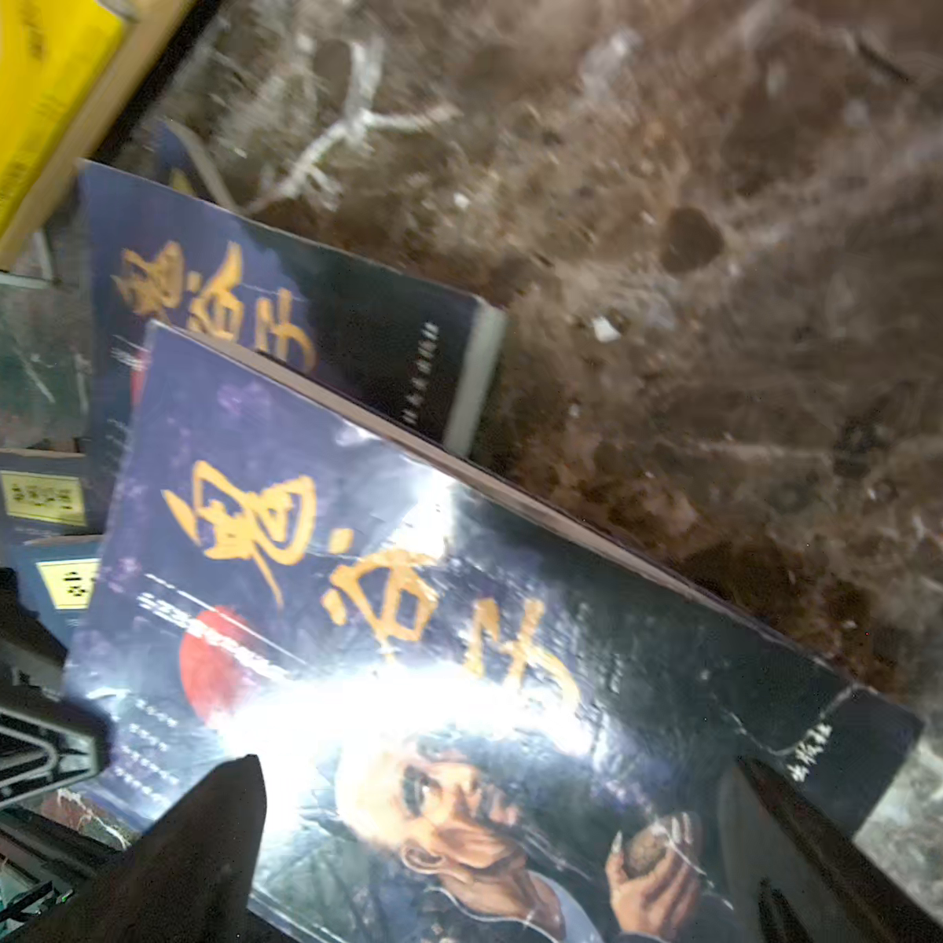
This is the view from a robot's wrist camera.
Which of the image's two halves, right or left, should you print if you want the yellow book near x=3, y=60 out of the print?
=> Right.
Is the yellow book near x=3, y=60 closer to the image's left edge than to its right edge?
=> Yes.
